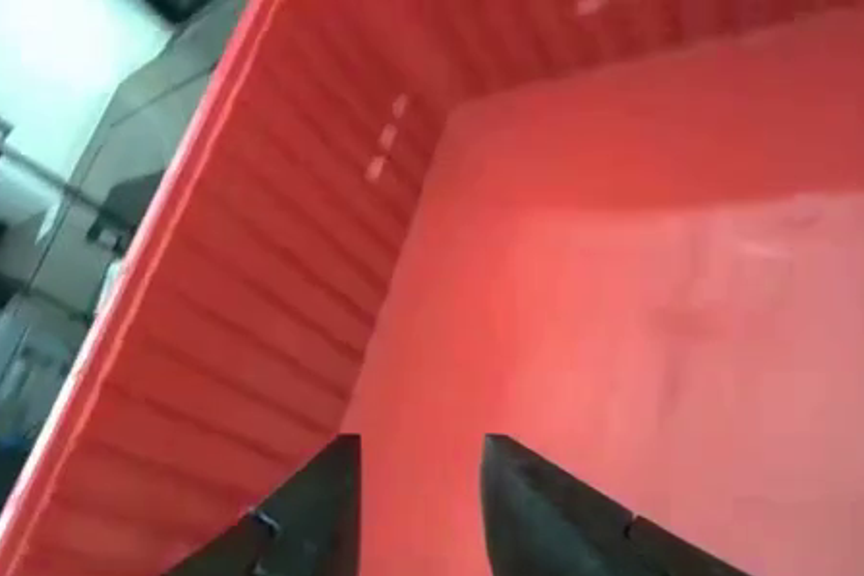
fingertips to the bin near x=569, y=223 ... 38 centimetres
